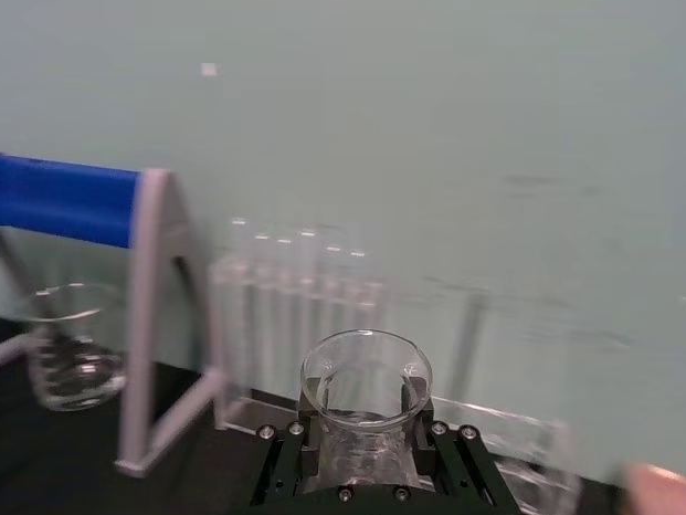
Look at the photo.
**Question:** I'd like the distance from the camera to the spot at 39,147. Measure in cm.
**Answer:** 52.3 cm

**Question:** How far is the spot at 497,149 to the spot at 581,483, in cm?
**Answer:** 33.4 cm

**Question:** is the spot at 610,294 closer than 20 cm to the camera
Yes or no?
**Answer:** no

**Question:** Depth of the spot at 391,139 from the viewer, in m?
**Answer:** 0.384 m

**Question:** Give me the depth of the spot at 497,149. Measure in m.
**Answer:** 0.359 m

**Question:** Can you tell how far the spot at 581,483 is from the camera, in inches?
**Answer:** 16.6 in

